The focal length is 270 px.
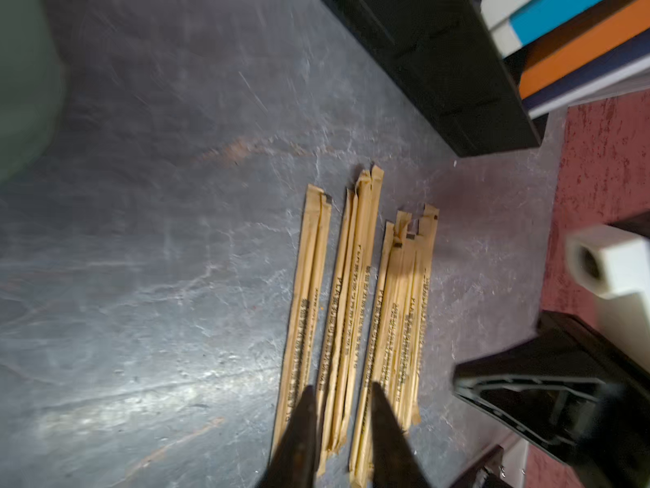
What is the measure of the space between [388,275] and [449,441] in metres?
0.293

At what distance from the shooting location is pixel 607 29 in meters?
0.171

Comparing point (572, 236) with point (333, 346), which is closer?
point (572, 236)

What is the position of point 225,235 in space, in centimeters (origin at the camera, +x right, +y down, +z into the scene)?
(-6.3, -0.5, 18.0)

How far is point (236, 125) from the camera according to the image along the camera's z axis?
7.00 inches

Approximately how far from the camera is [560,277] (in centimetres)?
63.6

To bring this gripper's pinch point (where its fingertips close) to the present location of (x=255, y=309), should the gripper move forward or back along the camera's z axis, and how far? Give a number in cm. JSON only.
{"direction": "forward", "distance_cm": 10.2}

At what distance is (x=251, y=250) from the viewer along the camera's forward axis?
191 mm

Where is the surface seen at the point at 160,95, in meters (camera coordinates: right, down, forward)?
(-0.088, -0.075, 0.154)

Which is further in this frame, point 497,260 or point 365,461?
point 497,260

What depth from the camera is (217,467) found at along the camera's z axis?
7.55 inches

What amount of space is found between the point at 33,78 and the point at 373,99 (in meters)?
0.214

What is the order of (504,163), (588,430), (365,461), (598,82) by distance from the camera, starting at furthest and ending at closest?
(504,163)
(365,461)
(598,82)
(588,430)

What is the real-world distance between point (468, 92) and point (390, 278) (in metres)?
0.178

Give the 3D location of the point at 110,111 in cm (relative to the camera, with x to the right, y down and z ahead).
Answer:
(-10.6, -6.2, 14.3)

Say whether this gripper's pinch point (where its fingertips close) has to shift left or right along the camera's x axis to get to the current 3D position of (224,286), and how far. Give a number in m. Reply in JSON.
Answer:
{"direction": "left", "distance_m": 0.071}

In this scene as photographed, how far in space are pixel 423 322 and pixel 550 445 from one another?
0.550 ft

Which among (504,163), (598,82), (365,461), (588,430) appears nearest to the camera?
(588,430)

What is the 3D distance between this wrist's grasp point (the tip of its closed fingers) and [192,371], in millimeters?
122

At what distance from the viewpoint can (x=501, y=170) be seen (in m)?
0.419

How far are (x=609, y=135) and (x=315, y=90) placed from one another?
0.773 m

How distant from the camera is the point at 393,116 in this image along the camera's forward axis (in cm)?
26.2

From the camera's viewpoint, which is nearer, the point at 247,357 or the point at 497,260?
the point at 247,357

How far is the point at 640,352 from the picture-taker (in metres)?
0.147

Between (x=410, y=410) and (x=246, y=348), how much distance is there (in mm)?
231

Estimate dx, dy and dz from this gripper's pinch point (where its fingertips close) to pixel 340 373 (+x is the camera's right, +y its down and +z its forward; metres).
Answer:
(0.008, 0.060, 0.153)

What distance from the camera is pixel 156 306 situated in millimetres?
162
